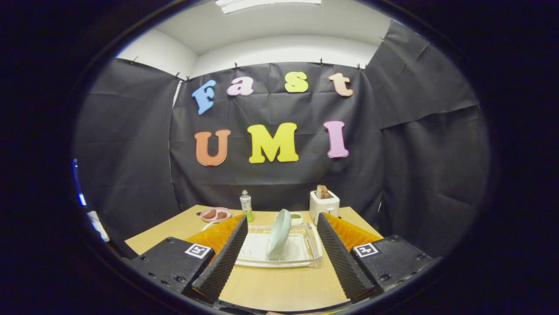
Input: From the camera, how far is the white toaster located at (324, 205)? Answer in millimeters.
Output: around 611 millimeters
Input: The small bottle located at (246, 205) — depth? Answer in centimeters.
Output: around 68.8 centimeters
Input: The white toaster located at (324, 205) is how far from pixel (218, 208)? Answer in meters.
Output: around 0.650 meters
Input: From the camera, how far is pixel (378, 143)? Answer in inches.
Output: around 36.9 inches
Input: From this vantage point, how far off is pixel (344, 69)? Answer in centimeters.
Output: around 93.4 centimeters
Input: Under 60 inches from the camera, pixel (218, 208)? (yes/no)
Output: yes
